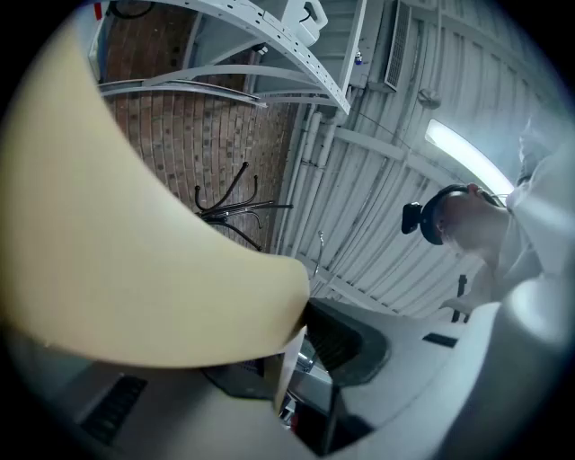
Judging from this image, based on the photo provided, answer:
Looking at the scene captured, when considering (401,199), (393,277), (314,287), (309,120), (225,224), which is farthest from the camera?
(314,287)

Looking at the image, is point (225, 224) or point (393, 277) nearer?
point (225, 224)

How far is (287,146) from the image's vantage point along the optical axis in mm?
1338

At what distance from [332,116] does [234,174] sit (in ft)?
3.888

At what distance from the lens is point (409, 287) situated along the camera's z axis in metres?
1.502

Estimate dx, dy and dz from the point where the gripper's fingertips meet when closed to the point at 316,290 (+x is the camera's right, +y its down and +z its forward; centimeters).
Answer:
(54.2, 112.9, 245.8)

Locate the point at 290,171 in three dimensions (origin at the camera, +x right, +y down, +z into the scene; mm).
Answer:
(16, -732, 1547)

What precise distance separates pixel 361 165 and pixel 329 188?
487 mm

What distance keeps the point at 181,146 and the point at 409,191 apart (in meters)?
2.013

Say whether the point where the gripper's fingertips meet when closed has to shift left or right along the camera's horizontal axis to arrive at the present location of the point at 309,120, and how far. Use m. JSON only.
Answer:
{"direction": "right", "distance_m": 0.186}

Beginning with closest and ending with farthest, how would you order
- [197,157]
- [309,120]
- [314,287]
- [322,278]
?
[197,157]
[309,120]
[322,278]
[314,287]

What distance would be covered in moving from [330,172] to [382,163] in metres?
0.625

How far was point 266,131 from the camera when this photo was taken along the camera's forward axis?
1017 millimetres

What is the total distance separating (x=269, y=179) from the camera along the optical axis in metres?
1.408

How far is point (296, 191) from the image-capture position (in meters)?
1.505

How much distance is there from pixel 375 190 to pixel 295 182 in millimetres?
936

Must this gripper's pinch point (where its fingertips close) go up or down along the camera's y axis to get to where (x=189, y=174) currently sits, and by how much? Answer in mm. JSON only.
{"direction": "up", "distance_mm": 420}

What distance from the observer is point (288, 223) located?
1776mm

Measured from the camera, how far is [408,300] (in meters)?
1.557

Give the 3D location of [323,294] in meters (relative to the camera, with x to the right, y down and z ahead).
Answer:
(0.682, 1.233, 2.494)

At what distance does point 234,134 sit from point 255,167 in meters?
0.367

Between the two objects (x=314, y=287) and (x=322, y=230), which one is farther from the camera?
(x=314, y=287)

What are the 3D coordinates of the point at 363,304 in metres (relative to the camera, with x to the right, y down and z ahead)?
(1.175, 1.149, 1.847)

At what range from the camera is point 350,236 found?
1.771 meters

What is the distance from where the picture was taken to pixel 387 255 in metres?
1.558

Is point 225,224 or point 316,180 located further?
point 316,180

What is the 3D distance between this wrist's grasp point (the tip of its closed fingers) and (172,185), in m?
0.971
